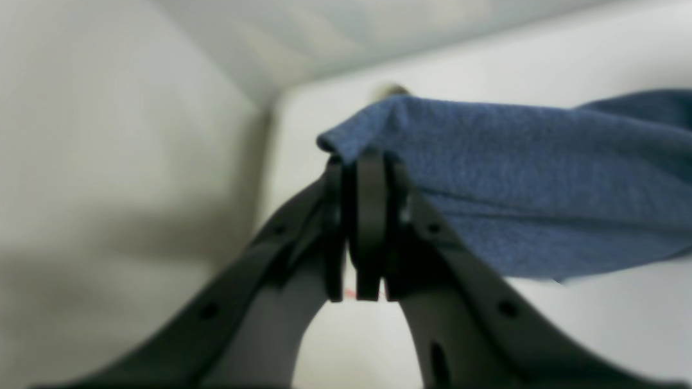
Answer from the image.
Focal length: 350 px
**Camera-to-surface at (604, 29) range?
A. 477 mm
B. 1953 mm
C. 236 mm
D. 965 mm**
A

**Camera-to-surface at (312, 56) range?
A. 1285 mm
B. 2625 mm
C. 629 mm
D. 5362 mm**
C

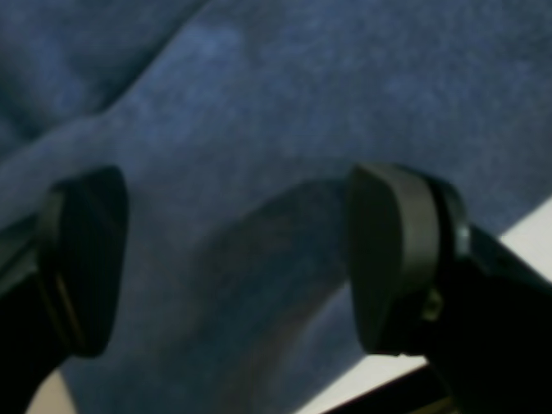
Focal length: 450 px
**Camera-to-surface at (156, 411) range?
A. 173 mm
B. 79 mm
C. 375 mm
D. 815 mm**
A

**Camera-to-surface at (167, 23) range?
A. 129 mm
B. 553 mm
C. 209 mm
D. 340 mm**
A

